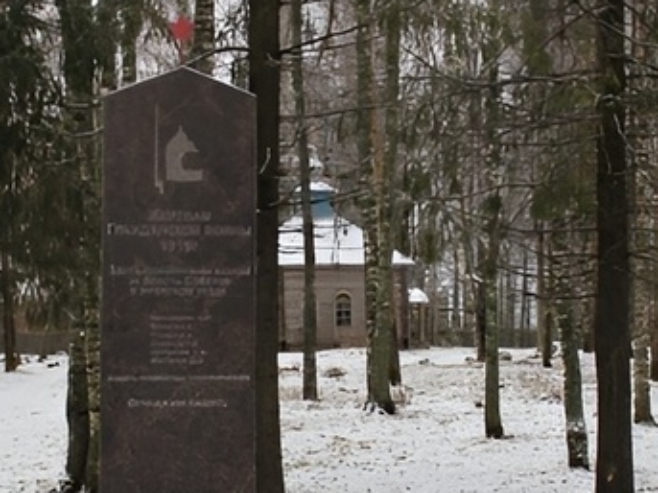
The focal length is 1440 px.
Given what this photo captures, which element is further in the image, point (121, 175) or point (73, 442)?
point (73, 442)

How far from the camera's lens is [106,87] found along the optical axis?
17256 mm

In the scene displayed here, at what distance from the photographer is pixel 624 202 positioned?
13547 millimetres

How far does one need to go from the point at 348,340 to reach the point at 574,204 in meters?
38.0

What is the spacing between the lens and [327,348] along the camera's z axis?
168 feet

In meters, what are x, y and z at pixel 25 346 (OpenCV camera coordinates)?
(-15.35, 5.06, 72.65)

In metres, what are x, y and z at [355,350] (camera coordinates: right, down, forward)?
(0.84, 3.26, 45.10)

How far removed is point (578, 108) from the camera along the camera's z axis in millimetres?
12987

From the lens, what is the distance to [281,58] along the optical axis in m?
13.2

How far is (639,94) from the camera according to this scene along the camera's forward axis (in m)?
13.1

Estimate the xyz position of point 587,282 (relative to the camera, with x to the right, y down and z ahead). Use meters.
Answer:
(4.27, 0.60, 23.71)

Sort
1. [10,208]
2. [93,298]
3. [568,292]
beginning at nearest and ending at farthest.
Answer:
[10,208] < [93,298] < [568,292]

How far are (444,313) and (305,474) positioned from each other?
203 ft

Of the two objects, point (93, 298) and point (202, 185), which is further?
point (93, 298)

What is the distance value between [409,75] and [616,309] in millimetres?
2914

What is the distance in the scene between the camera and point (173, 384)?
34.3 feet

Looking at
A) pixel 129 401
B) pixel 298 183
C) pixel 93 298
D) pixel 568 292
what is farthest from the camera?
pixel 298 183

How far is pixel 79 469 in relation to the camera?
1703 centimetres

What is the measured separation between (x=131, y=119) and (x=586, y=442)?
995cm

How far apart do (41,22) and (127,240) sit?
314cm

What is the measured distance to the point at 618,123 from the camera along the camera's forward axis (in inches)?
513

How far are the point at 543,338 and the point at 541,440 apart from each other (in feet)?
62.5

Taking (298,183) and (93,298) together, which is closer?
(93,298)
